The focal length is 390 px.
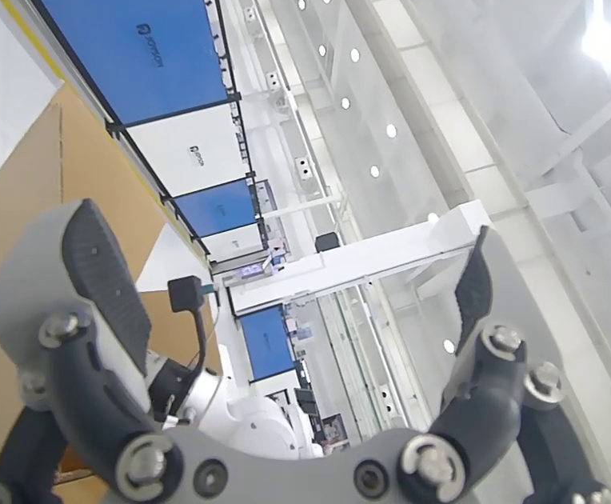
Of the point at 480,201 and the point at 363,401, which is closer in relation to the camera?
the point at 480,201

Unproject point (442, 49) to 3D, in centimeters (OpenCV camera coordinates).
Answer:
(207.6, -305.0, 548.1)

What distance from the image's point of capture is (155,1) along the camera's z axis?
2130 millimetres

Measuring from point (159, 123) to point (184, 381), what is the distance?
3179mm

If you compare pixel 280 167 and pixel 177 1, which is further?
pixel 280 167

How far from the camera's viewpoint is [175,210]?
176.86 inches

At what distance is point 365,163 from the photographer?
24.189 ft

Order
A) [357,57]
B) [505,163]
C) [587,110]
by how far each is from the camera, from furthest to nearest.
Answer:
[357,57], [505,163], [587,110]

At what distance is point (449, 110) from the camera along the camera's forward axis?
5.401 m

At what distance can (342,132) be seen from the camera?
24.528 ft

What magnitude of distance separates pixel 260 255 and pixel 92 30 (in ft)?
13.972

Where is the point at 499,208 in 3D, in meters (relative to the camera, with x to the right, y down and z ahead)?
(2.559, -0.577, 5.062)

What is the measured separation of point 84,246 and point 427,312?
294.20 inches

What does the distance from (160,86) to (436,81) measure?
14.199ft

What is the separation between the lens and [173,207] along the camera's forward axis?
14.502 feet

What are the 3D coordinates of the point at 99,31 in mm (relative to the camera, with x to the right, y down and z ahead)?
(-1317, -1401, 2214)

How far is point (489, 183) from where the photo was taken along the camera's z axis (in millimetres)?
5141

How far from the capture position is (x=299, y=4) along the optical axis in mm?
7577

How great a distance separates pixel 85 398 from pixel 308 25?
8.981m

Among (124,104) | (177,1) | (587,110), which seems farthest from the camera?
(587,110)

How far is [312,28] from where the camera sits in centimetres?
761.9

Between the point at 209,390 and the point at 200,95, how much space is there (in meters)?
3.003

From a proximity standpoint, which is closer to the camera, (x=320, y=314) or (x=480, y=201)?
(x=480, y=201)
